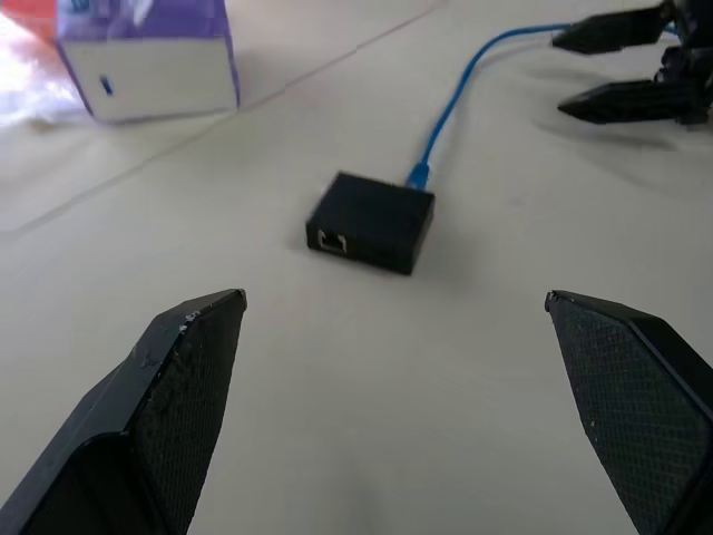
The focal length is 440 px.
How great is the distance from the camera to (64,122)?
28.4cm

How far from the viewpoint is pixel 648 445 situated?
0.067 meters

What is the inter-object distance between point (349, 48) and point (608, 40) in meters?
0.190

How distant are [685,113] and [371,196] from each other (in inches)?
8.19

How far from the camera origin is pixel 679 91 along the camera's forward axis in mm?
259

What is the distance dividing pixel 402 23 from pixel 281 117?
0.178 m

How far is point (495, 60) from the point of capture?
0.328 meters

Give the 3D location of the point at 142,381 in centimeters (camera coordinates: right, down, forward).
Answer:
(-3.0, 1.6, 6.2)

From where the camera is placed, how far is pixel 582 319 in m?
0.088

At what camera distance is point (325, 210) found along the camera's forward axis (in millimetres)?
210

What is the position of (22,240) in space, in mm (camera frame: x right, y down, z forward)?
(-168, -15, 218)

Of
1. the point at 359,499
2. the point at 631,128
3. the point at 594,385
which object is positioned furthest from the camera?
the point at 631,128

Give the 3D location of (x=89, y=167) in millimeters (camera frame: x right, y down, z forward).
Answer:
(-157, -60, 255)

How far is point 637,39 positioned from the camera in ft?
0.973

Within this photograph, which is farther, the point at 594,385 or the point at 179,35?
the point at 179,35

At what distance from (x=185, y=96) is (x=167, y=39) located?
0.117 ft

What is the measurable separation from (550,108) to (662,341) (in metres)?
0.256

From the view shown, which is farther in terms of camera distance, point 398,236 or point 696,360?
point 398,236

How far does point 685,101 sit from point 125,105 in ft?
1.125

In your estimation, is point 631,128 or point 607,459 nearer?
point 607,459

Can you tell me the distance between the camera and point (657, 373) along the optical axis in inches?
2.56

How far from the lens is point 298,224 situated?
221 mm

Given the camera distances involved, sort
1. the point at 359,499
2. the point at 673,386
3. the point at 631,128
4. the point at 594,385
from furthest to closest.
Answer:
the point at 631,128
the point at 359,499
the point at 594,385
the point at 673,386
